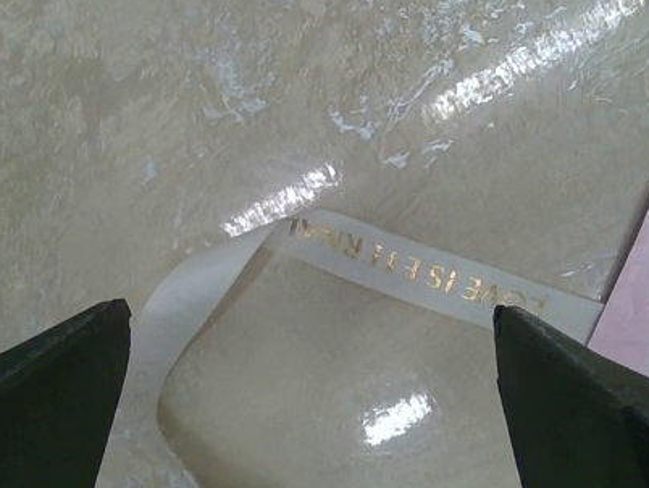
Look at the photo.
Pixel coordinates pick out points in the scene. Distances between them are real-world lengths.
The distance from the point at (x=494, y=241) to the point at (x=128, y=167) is 6.4 inches.
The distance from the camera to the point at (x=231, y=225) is 10.9 inches.
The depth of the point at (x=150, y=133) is 10.9 inches.
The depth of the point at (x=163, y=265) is 11.1 inches.
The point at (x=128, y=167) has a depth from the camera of 11.0 inches.
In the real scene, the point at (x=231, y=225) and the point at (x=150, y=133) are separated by 2.1 inches, point to point.
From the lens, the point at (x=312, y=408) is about 11.0 inches away.
